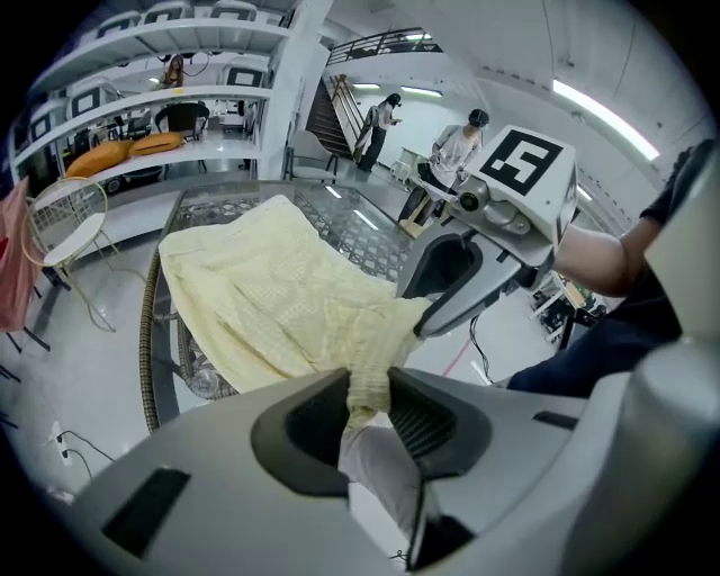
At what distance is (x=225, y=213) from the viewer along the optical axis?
321 millimetres

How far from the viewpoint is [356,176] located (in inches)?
120.89

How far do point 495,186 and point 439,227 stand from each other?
0.220 ft

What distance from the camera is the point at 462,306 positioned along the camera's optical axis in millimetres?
119

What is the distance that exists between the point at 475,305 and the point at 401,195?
11.985 feet

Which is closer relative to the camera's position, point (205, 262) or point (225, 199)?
point (205, 262)

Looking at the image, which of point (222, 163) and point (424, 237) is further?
point (222, 163)

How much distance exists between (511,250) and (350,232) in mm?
376

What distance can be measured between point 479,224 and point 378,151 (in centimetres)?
372.7

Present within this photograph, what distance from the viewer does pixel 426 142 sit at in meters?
3.20

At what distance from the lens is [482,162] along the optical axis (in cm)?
11.1

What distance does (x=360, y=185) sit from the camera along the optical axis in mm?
2830

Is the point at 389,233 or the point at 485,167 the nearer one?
the point at 485,167

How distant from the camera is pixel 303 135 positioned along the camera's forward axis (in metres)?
1.30

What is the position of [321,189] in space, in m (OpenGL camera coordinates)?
(-0.147, 0.358, -0.559)

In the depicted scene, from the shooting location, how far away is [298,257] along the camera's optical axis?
25.9 cm

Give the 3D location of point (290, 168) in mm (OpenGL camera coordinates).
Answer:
(-628, 1063, -1259)
